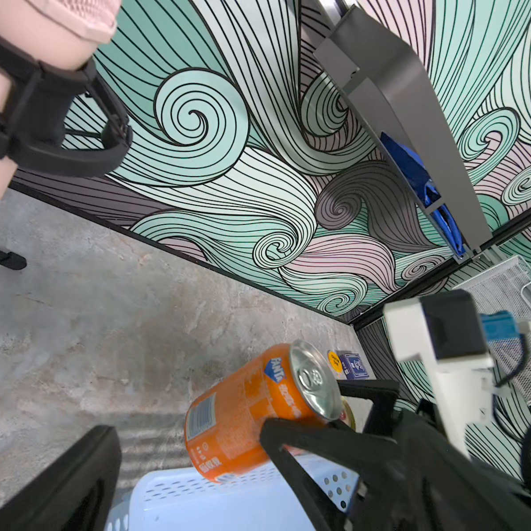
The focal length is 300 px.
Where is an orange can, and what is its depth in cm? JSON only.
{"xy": [244, 413], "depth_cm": 20.4}
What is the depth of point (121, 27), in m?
0.312
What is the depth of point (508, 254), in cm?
75.8
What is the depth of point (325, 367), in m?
0.210
